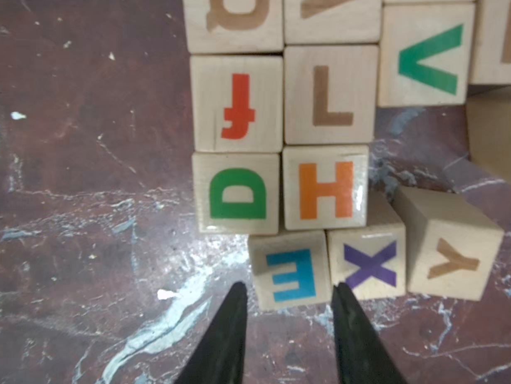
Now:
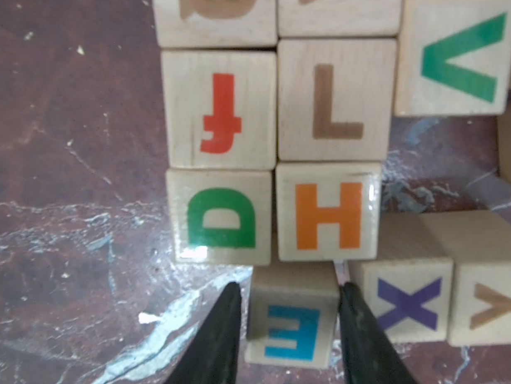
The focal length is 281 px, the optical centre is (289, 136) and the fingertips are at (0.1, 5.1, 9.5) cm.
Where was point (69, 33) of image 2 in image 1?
[102, 42]
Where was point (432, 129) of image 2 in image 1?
[412, 120]
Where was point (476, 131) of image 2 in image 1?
[449, 122]
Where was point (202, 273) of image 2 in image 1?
[215, 251]
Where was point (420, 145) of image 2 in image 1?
[402, 134]
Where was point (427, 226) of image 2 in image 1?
[409, 200]
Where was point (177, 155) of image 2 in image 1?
[202, 141]
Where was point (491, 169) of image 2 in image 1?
[463, 154]
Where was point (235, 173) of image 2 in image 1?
[249, 155]
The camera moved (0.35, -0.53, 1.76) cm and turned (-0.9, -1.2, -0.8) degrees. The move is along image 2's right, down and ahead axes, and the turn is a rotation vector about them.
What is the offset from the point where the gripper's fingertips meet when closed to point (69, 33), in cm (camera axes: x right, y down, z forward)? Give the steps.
In image 1: (102, 42)
Lens distortion: small
Without the rotation = (102, 42) rotated by (0.9, 1.2, 0.8) degrees = (111, 36)
Shift in x = 111 − 69 = 42 px
Pixels from centre = 111 − 289 = -178 px
Depth = (focal length × move right − pixels from centre × move ahead) ÷ shift = (281 × 0.35 − (-178) × 1.76) ÷ 42 = (98.35 − (-313.28)) ÷ 42 = 411.63 ÷ 42 = 9.8 cm
Right of the camera ≈ -7.7 cm
Down from the camera ≈ -3.3 cm
Offset = (right, down, depth) − fingertips = (-7.7, -3.3, 9.8) − (0.1, 5.1, 9.5) = (-7.8, -8.4, 0.3) cm
Would the fingertips close on that exact spot? no
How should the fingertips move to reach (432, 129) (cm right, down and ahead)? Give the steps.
In image 1: (412, 120)
Lens distortion: small
Without the rotation = (412, 120) rotated by (0.9, 1.2, 0.8) degrees = (419, 117)
Shift in x = 419 − 432 = -13 px
Pixels from centre = 419 − 289 = 130 px
Depth = (focal length × move right − pixels from centre × move ahead) ÷ shift = (281 × 0.35 − 130 × 1.76) ÷ (-13) = (98.35 − 228.8) ÷ (-13) = -130.45 ÷ (-13) = 10.0 cm
Right of the camera = (x − centre x) × depth ÷ focal length = (432 − 289) × 10.0 ÷ 281 = 5.1 cm
Down from the camera = (y − centre y) × depth ÷ focal length = (129 − 136) × 10.0 ÷ 281 = -0.2 cm
Offset = (right, down, depth) − fingertips = (5.1, -0.2, 10.0) − (0.1, 5.1, 9.5) = (5.0, -5.3, 0.5) cm
Would the fingertips close on that exact spot? no
